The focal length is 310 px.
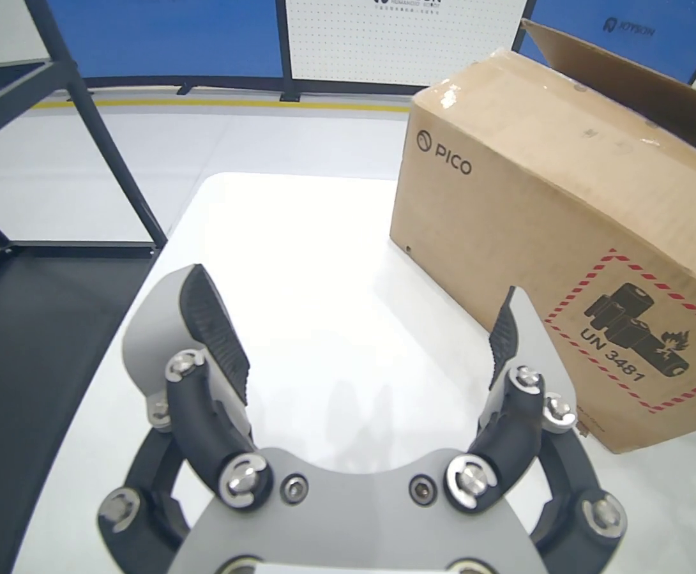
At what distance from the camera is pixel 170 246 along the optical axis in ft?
1.21

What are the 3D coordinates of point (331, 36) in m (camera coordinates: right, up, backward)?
(-0.112, 1.572, -1.804)

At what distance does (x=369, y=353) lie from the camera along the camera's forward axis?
0.29 meters

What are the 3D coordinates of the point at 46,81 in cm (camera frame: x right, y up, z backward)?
(-37.0, 24.9, -34.2)

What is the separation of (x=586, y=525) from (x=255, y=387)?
0.25 metres

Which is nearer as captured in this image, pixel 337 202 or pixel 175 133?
pixel 337 202

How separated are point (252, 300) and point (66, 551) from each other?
230 mm

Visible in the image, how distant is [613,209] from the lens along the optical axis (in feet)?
0.56

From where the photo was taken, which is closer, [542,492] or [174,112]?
[542,492]

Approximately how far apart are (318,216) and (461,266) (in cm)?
20.1

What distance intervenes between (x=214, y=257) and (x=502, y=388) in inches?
13.70

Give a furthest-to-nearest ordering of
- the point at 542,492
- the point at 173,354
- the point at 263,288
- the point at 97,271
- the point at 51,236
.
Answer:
the point at 51,236, the point at 97,271, the point at 263,288, the point at 542,492, the point at 173,354

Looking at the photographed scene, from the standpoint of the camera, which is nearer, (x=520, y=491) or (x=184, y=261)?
(x=520, y=491)

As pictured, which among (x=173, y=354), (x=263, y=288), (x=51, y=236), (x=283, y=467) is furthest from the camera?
(x=51, y=236)

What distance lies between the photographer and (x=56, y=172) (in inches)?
57.21

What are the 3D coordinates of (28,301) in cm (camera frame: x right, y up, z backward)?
(-60.4, -2.9, -55.9)

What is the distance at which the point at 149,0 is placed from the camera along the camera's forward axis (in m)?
1.63

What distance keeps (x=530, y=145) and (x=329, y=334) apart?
0.755 ft

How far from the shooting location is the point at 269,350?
29.2 centimetres

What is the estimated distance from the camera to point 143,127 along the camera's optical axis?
1772mm

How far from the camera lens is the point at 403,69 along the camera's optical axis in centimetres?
194.9

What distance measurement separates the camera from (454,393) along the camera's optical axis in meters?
0.27

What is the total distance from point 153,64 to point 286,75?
2.902 ft
